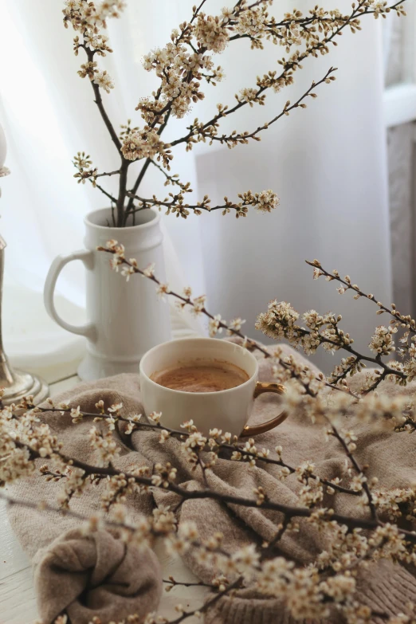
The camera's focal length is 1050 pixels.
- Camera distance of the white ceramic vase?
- The estimated depth of the white ceramic vase from the camera is 1053 mm.
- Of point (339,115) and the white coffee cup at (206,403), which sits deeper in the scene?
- Of point (339,115) and the white coffee cup at (206,403), the one sitting further away is point (339,115).
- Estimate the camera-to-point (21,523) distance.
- From the viewpoint of this photo, point (21,523) is 863 mm away.
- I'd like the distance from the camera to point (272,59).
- Measured from the camera, point (272,59) is 1261 mm away.
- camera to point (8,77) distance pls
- Point (8,77) lies at roughly 1153 mm from the camera.
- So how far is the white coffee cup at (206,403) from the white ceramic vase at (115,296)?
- The real-world distance between the white coffee cup at (206,403) and the white ceramic vase at (115,296) is approximately 203 mm.
